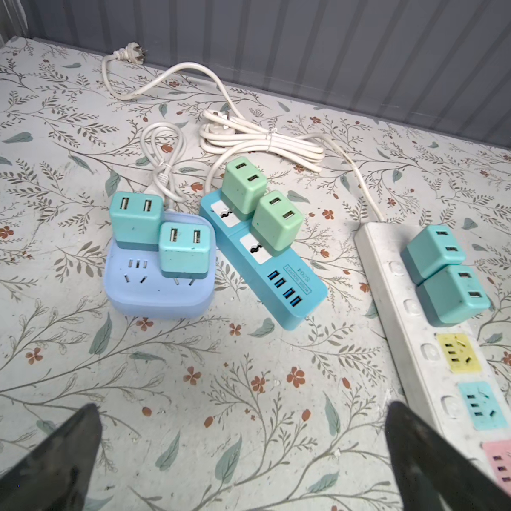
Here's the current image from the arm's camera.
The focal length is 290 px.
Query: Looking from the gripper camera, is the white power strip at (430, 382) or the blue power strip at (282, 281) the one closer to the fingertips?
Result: the blue power strip
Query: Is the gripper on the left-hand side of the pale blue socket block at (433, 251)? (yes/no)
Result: yes
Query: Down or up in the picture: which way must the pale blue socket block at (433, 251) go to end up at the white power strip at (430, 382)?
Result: down
